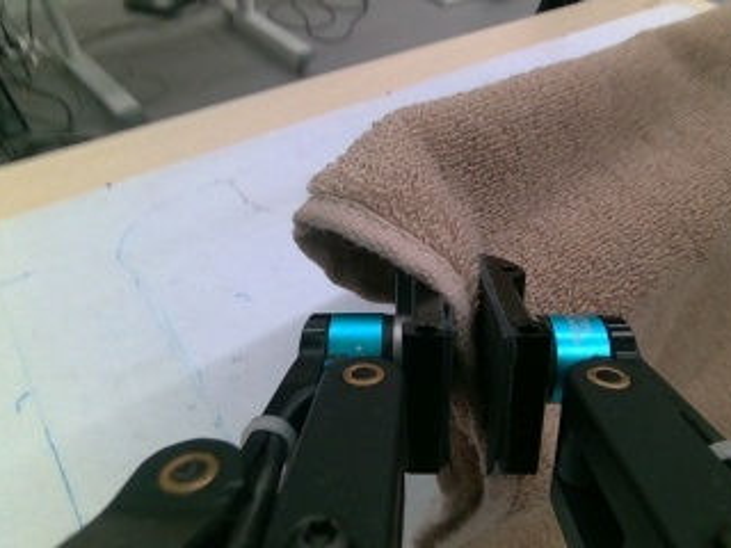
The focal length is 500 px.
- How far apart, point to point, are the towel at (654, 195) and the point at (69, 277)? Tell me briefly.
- Close to 25.3 centimetres.
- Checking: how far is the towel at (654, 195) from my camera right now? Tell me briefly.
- Somewhere near 15.3 centimetres.
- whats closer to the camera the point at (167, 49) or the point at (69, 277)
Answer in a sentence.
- It looks like the point at (69, 277) is nearer.
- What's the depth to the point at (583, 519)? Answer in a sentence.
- The depth is 6.9 centimetres.
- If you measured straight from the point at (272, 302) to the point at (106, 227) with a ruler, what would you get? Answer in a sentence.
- The distance is about 10.4 centimetres.
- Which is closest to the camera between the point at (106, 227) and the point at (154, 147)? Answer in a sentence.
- I'd say the point at (106, 227).
